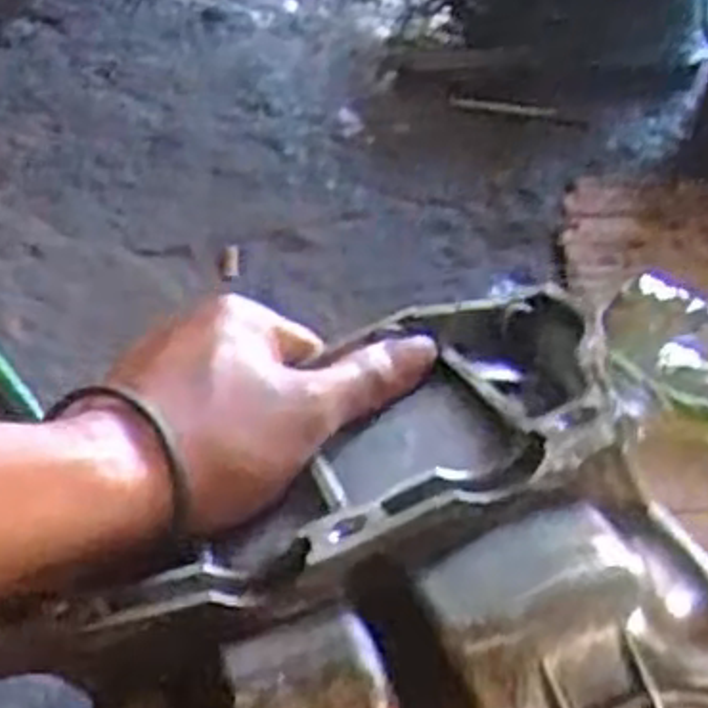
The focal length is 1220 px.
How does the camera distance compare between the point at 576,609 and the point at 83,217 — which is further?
the point at 83,217

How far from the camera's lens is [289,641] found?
32.7 cm

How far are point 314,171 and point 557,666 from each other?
75.8cm

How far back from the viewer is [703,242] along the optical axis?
3.194 ft

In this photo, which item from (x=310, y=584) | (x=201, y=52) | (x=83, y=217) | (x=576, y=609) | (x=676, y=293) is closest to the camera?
(x=576, y=609)

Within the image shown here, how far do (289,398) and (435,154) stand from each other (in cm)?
66.6

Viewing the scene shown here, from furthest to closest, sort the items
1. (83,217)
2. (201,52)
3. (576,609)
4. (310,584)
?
1. (201,52)
2. (83,217)
3. (310,584)
4. (576,609)

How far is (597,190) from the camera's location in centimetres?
102.7

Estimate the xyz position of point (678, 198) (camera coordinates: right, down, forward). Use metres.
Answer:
(0.266, -0.128, 1.013)

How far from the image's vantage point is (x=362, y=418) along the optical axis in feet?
1.378

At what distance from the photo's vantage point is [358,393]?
419mm

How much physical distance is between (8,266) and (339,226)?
26.3 centimetres

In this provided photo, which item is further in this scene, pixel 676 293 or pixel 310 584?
pixel 676 293

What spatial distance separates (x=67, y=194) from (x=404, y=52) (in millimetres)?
359

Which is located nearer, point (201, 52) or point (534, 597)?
point (534, 597)

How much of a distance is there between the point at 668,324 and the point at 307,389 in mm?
516

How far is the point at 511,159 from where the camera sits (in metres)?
1.019

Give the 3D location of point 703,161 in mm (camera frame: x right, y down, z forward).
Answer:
(293, -162, 1037)

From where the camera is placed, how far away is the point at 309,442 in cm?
39.4

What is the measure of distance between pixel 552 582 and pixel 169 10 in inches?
39.26

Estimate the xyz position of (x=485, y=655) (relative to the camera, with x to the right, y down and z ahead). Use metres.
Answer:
(0.031, 0.072, 0.303)

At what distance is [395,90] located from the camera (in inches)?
43.51

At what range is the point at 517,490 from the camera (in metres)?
0.343
